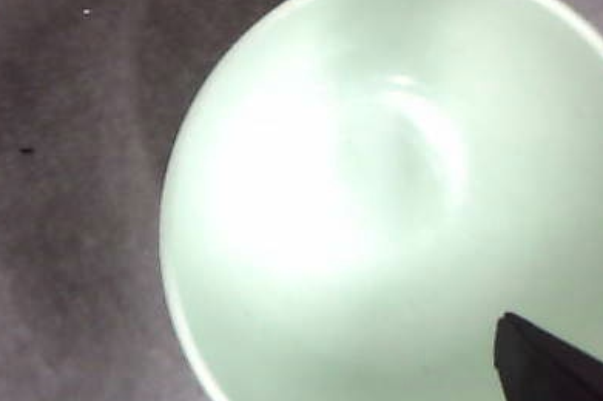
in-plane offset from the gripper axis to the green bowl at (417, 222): 58mm to the right; 28mm down
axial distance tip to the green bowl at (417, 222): 108mm
